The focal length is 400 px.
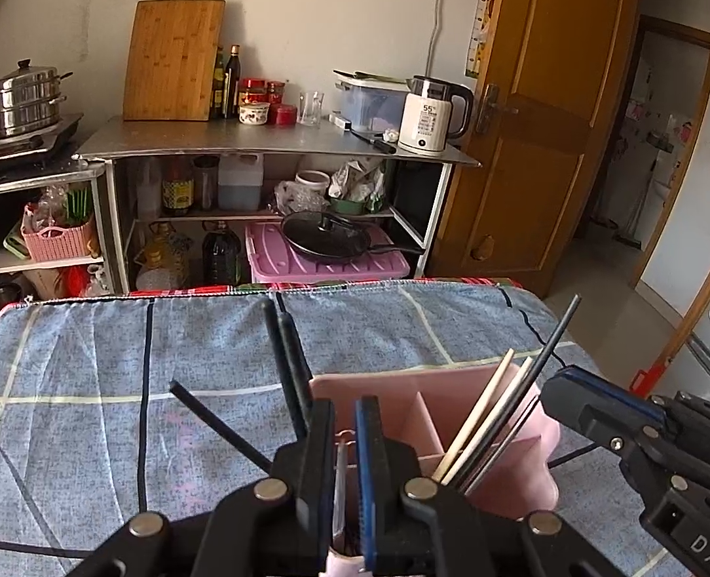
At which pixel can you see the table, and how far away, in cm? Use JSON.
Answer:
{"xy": [86, 413], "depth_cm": 30.1}

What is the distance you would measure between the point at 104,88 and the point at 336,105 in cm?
87.4

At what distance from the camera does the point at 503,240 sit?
5.436ft

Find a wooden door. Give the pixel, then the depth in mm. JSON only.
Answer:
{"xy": [538, 72], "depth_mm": 1222}

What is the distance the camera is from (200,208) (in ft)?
4.472

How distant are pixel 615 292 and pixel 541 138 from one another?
5.102 feet

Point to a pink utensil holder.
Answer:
(433, 419)

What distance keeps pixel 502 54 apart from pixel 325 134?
2.228 ft

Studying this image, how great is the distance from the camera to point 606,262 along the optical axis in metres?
2.765

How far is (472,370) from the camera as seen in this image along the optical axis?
24.4cm

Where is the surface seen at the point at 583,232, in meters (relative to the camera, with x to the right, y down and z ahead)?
(1.953, -0.493, 3.025)

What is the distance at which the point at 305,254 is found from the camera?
1.280m

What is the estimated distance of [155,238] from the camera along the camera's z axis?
1.296 m

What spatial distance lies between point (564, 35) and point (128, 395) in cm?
167.9

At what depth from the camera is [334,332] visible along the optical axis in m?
0.457

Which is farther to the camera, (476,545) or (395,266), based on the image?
(395,266)

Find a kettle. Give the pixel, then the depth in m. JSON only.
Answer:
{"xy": [433, 115], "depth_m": 1.112}

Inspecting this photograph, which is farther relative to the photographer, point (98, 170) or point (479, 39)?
point (479, 39)

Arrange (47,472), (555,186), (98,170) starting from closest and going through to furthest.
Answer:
(47,472)
(98,170)
(555,186)

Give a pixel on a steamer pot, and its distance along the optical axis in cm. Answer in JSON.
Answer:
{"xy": [24, 98], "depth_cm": 75.1}

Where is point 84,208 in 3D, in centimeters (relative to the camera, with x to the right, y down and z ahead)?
(-75.7, -23.5, 93.2)

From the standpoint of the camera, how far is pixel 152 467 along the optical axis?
275 millimetres
